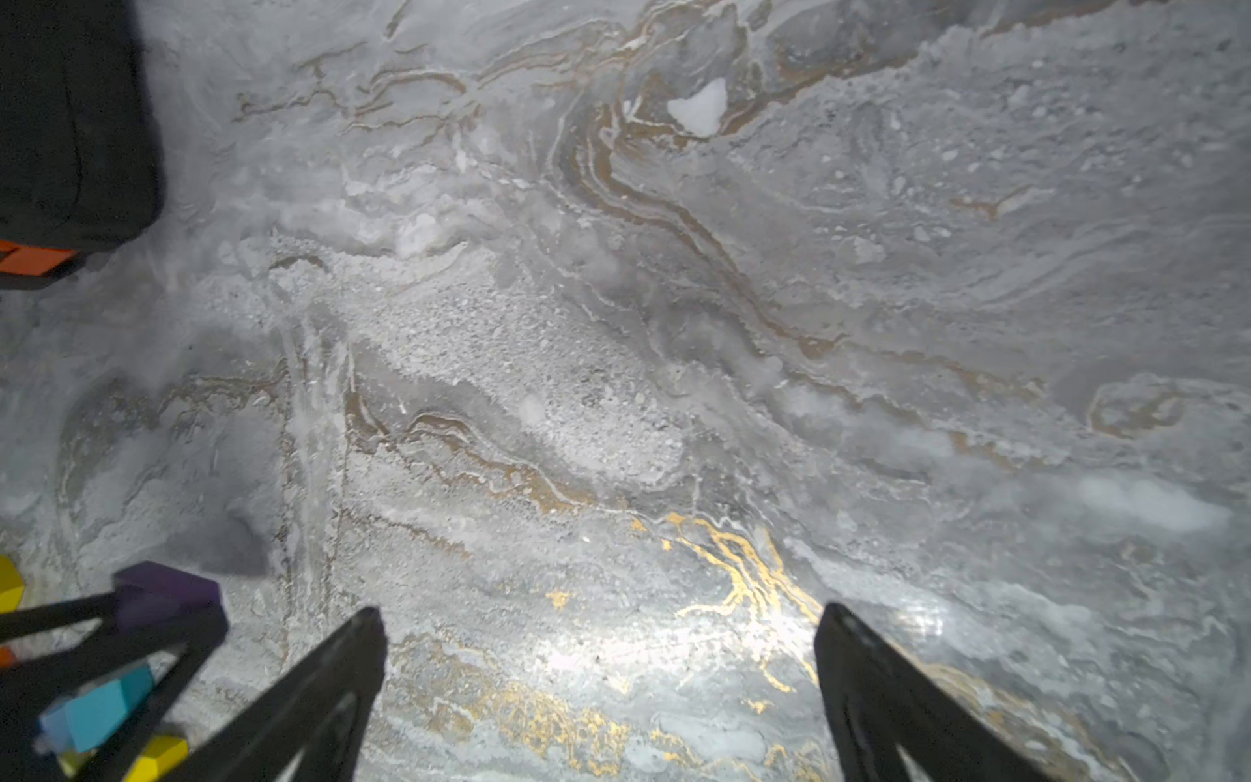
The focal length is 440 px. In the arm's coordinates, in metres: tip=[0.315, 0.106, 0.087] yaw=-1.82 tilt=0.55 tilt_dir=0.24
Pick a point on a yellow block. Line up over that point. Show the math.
Yellow block: at (163, 756)
Spot straight below the gripper: (667, 522)
Gap right in the picture: about -0.285 m
Gap up in the picture: about -0.146 m
Picture right, in the arm's axes = (cos(yaw), sin(yaw)) = (cos(-1.82), sin(-1.82)) = (-0.247, -0.969)
Picture up, in the arm's axes = (-sin(yaw), cos(yaw)) = (0.969, -0.247)
Move = gap right * picture right + gap up * picture up = -0.285 * (-0.247, -0.969) + (-0.146) * (0.969, -0.247) = (-0.071, 0.312) m
Goal = tip + move = (0.315, 0.106) + (-0.071, 0.312) = (0.244, 0.418) m
Distance to move = sqrt((-0.071)^2 + 0.312^2) = 0.320 m
Lined up to begin with (within 0.02 m)? 0.320 >= 0.02, so no
